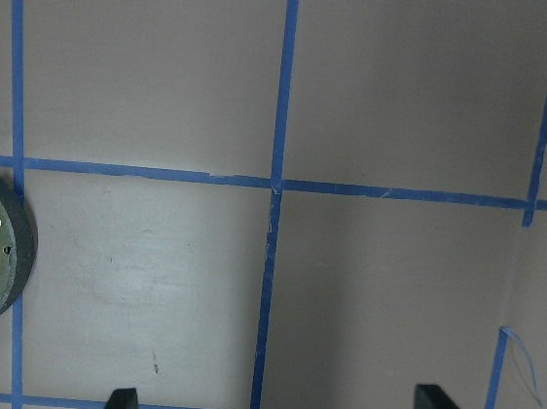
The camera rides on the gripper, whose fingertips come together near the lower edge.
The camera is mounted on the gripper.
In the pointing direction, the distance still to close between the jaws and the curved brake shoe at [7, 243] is 25 cm.
